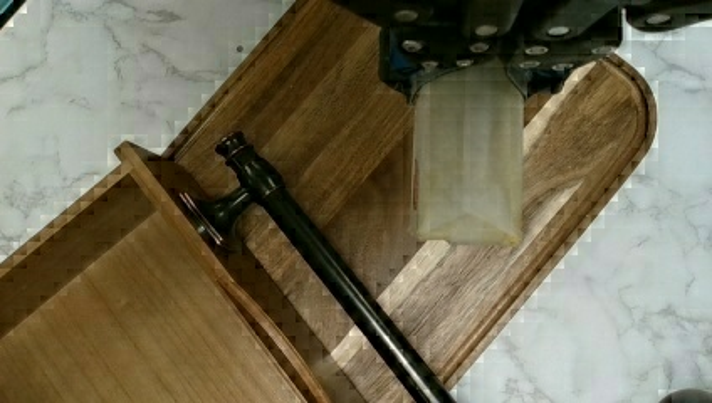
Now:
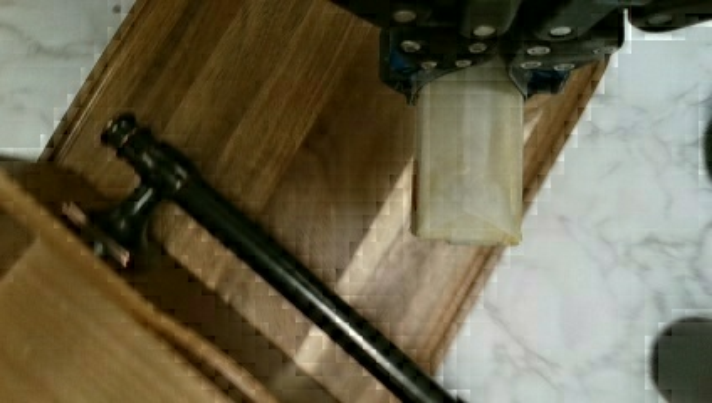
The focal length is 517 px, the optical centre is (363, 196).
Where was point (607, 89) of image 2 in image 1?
[647, 171]
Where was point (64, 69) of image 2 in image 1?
[191, 90]
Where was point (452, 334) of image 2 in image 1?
[471, 361]
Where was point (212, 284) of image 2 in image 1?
[276, 277]
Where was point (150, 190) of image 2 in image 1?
[246, 194]
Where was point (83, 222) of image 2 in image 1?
[192, 206]
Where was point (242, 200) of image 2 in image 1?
[313, 214]
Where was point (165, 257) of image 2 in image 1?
[244, 248]
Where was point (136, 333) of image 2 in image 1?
[210, 307]
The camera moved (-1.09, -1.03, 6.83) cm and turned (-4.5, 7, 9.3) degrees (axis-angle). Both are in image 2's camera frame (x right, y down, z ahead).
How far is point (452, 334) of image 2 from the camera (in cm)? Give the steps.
Match in image 1: (471, 361)
Lens distortion: small
Corrected for the turn = (471, 361) rotated by (4.5, -7, -9.3) degrees = (426, 301)
Shift in y = 301 - 334 = -33 px
Pixels from centre = 301 - 196 = 105 px
Depth = (focal length · move down - pixels from centre · move ahead) / shift = (517 · (-1.03) - 105 · 6.83) / (-33) = (-532.51 - 717.15) / (-33) = -1249.66 / (-33) = 37.9 cm
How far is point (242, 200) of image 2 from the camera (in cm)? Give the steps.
Match in image 1: (313, 214)
Lens distortion: small
Corrected for the turn = (313, 214) rotated by (4.5, -7, -9.3) degrees = (249, 187)
Shift in y = 187 - 200 = -13 px
Pixels from centre = 187 - 196 = -9 px
Depth = (focal length · move down - pixels from centre · move ahead) / shift = (517 · (-1.03) - (-9) · 6.83) / (-13) = (-532.51 - (-61.47)) / (-13) = -471.04 / (-13) = 36.2 cm
